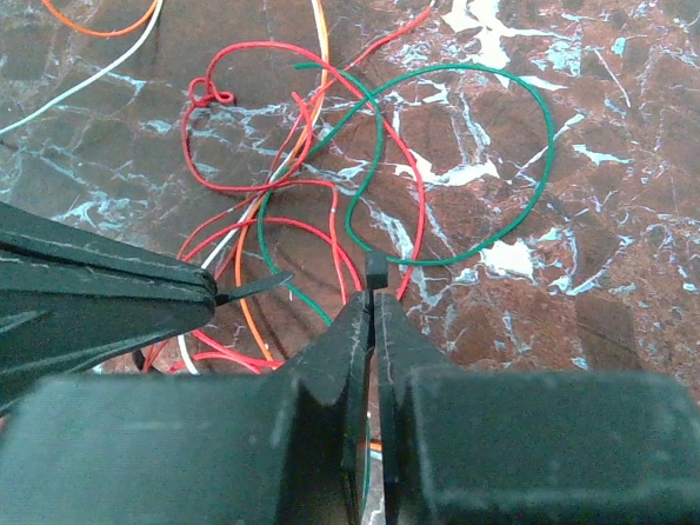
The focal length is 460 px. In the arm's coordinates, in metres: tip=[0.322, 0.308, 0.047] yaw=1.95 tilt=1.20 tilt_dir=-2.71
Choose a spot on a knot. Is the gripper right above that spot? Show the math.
Knot: pixel (213, 94)
Going straight down, the gripper lands at: (374, 318)
Error right in the image: about -0.076 m
Error up in the image: about 0.106 m
Image right, in the arm's axes = (cos(yaw), sin(yaw)) = (cos(1.95), sin(1.95)) = (-0.370, 0.929)
Image up, in the arm's axes = (-sin(yaw), cos(yaw)) = (-0.929, -0.370)
Move = error right * image right + error up * image up = -0.076 * (-0.370, 0.929) + 0.106 * (-0.929, -0.370) = (-0.070, -0.110) m
New position = tip + move = (0.322, 0.308) + (-0.070, -0.110) = (0.252, 0.198) m
Distance to move = sqrt((-0.070)^2 + (-0.110)^2) = 0.130 m
Lined up (within 0.02 m)? 0.130 >= 0.02, so no
